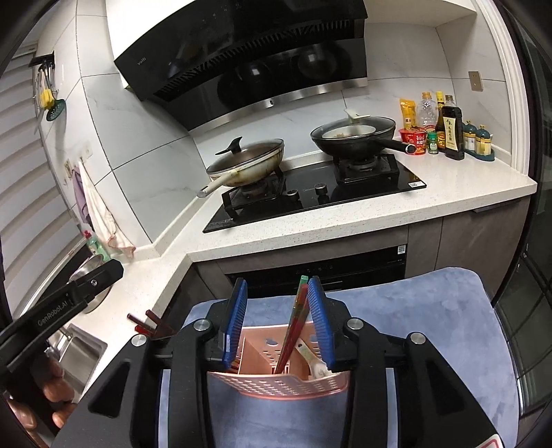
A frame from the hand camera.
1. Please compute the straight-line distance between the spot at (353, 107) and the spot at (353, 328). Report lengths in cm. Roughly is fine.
Approximately 103 cm
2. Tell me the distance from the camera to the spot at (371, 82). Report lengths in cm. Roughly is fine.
Approximately 74 cm
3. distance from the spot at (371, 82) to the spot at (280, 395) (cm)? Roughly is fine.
Approximately 114 cm
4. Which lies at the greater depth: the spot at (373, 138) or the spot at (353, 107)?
The spot at (353, 107)
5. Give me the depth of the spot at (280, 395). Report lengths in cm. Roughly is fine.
Approximately 25 cm
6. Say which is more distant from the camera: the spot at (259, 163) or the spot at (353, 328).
The spot at (259, 163)
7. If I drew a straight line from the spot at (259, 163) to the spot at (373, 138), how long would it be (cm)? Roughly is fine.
Approximately 37 cm
